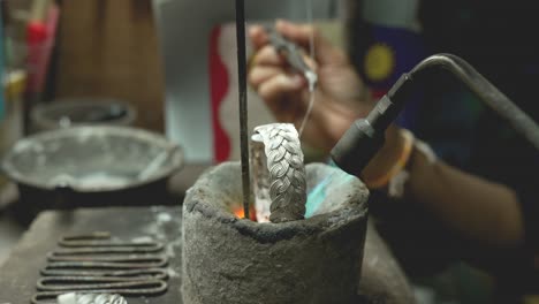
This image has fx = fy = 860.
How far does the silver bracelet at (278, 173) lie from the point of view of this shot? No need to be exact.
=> Around 45 cm.
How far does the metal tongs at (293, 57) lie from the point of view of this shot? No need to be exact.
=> Around 64 cm.
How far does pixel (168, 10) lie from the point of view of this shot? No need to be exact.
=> Around 82 cm.
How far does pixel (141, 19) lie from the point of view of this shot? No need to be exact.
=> Around 92 cm.
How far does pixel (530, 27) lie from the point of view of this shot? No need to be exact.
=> Around 71 cm.
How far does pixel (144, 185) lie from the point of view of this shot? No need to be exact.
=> Around 64 cm.
